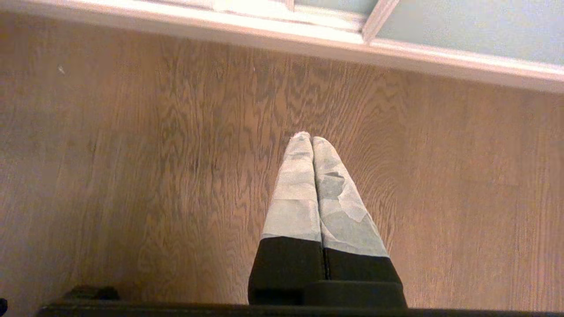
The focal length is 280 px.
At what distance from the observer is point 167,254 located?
583mm

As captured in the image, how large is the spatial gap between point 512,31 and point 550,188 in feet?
1.256

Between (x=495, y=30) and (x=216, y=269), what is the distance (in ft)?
2.166

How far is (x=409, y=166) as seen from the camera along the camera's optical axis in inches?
23.77

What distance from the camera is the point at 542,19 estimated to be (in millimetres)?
412

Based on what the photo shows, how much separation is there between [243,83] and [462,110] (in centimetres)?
47.8

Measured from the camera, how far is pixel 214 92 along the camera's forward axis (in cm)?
60.1

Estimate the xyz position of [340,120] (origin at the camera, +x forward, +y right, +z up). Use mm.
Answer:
(603, 121, 82)

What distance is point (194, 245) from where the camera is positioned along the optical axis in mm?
586

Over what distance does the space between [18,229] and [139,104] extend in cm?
35.3

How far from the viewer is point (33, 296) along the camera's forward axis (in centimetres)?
57.2

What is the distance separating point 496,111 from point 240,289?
0.669m

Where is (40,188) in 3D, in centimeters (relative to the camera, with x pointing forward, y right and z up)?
(58.1, -50.2, -5.9)

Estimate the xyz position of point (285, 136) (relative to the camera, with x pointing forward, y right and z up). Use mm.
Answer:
(597, 4, 49)

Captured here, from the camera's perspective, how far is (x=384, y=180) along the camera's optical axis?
601mm

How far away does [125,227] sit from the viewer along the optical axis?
583 millimetres

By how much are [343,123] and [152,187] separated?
422 mm

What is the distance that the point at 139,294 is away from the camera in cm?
57.8
